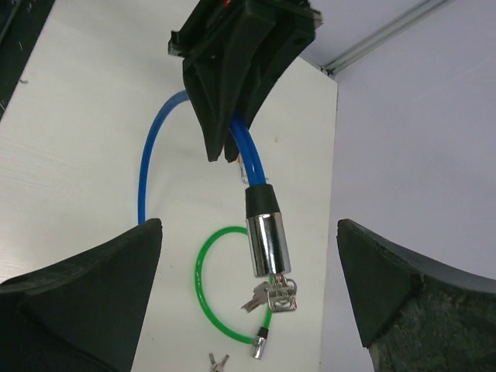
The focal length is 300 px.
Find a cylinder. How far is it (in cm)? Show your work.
Location: (266, 229)
Endpoints: (263, 214), (273, 274)
Apparent size = √((273 - 263)² + (274 - 214)²) = 61 px
Actual size ≈ 3.8 cm
Depth = focal length × actual size / apparent size = 300 × 3.8 / 61 = 18.7 cm
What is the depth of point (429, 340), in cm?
7.3
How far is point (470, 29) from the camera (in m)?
0.620
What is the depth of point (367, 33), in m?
0.818
